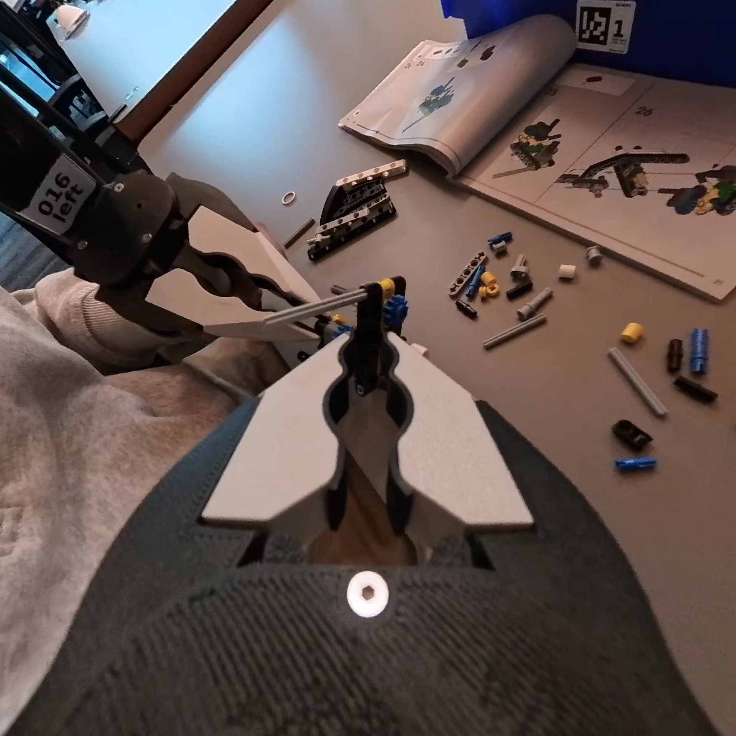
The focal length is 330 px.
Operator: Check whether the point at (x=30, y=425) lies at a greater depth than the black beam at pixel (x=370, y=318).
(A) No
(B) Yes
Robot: (B) Yes
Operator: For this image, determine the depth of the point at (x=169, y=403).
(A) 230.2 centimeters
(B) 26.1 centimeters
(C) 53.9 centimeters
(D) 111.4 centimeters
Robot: (B) 26.1 centimeters
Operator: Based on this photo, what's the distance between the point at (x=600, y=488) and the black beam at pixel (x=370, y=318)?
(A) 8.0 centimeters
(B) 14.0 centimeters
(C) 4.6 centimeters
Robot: (B) 14.0 centimeters
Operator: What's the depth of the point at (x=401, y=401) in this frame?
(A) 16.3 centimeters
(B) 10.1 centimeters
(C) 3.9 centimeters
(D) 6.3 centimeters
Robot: (B) 10.1 centimeters
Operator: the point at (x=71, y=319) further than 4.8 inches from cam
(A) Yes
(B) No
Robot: (A) Yes
